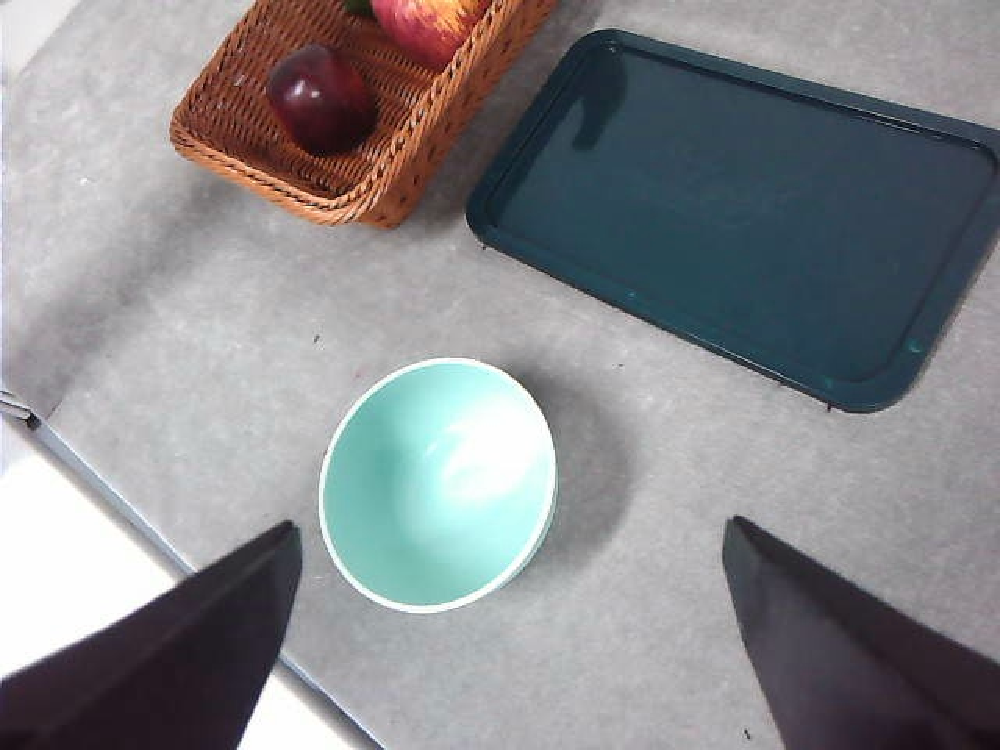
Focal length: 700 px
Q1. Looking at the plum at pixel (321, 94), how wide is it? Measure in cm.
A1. 6.0 cm

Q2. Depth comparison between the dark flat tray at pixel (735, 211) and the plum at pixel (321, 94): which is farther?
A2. The plum

